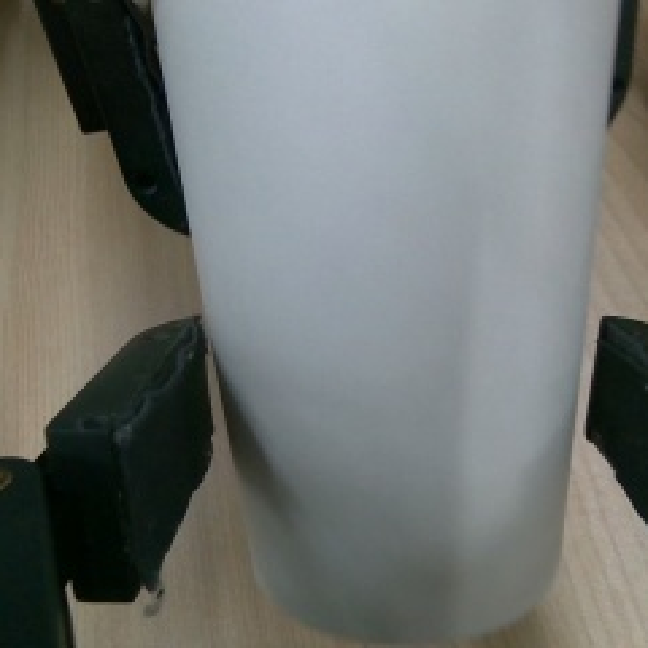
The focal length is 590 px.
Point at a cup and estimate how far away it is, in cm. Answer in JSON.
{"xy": [390, 311], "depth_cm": 6.8}
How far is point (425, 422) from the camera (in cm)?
7.3
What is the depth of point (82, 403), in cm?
6.7
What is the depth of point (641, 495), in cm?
8.2
